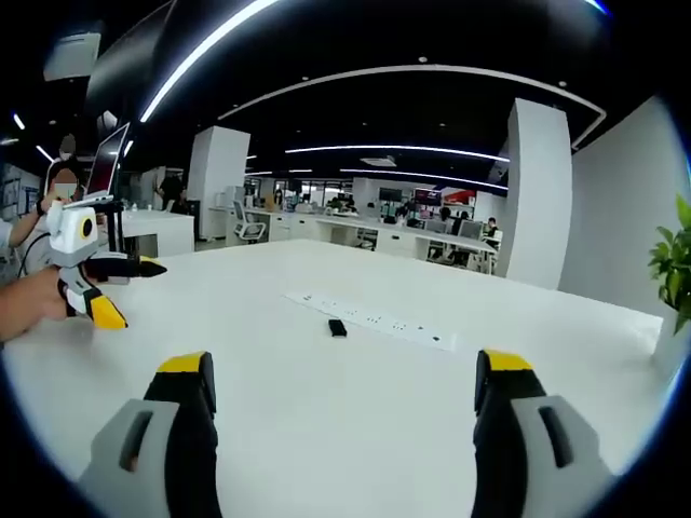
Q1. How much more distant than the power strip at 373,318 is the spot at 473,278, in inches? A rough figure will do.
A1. 12

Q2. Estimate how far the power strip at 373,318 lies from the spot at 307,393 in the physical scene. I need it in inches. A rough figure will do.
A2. 7

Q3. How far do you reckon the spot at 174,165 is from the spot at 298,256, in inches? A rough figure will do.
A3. 237

